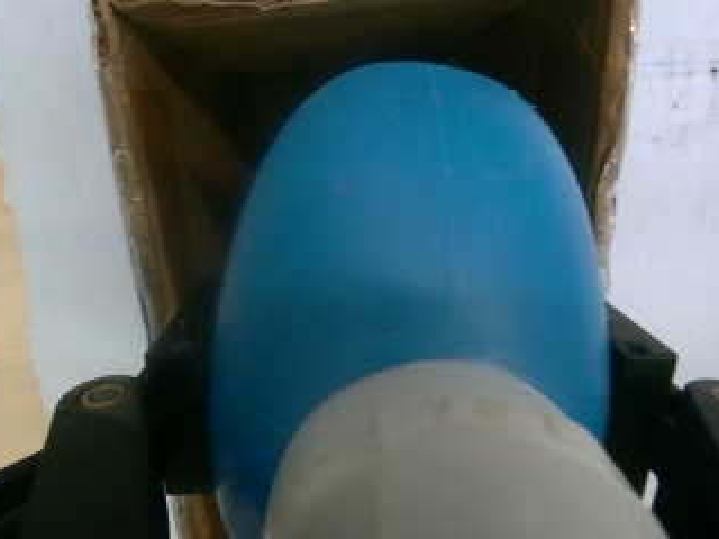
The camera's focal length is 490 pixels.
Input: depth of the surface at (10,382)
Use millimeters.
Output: Roughly 276 mm
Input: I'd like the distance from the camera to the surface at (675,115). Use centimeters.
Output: Roughly 26.5 cm
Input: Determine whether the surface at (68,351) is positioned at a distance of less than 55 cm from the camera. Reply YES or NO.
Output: YES
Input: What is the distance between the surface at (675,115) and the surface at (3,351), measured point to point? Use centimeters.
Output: Roughly 39.7 cm
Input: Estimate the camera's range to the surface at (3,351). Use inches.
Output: Roughly 10.7 in
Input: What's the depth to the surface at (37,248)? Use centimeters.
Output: Roughly 25.4 cm
